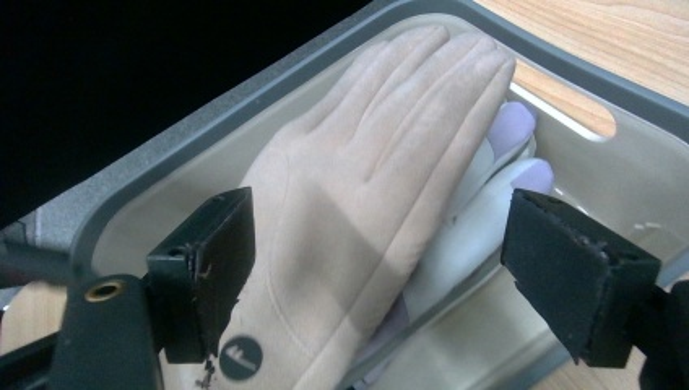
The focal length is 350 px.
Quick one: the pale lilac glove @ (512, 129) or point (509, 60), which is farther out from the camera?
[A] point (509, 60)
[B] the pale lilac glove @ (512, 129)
B
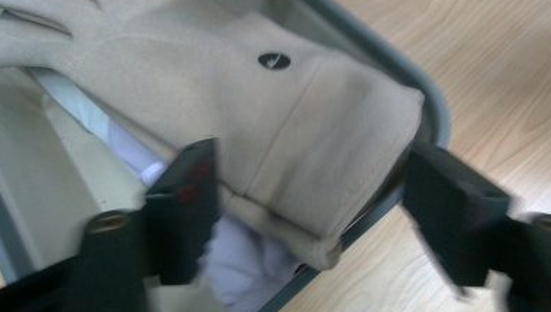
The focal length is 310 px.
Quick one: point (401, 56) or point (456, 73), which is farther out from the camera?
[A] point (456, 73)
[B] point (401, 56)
A
